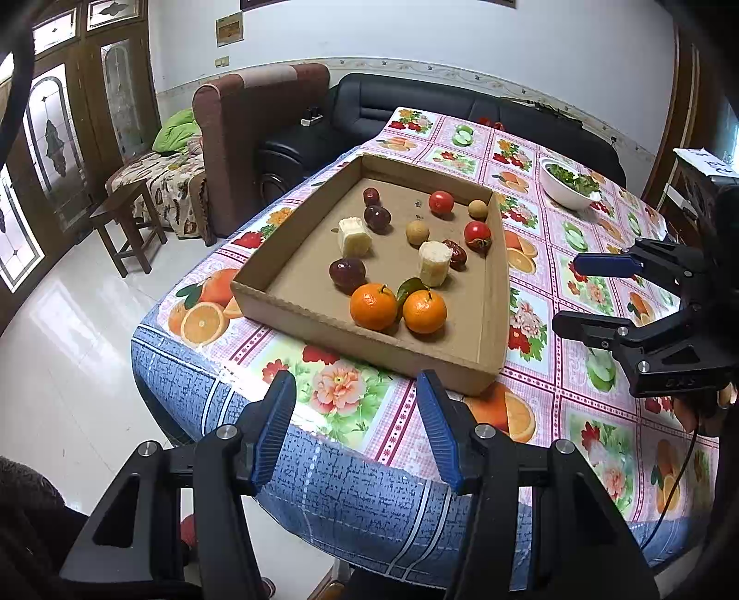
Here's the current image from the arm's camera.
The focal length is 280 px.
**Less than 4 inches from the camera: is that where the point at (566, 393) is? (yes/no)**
No

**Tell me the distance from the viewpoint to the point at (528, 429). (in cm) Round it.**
~17 centimeters

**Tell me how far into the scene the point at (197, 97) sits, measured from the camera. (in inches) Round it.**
~35 inches

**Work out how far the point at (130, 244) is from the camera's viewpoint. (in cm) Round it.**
~120 centimeters

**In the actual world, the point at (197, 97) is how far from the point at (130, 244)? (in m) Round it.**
~0.87 meters

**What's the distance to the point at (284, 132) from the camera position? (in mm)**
~1297 millimeters

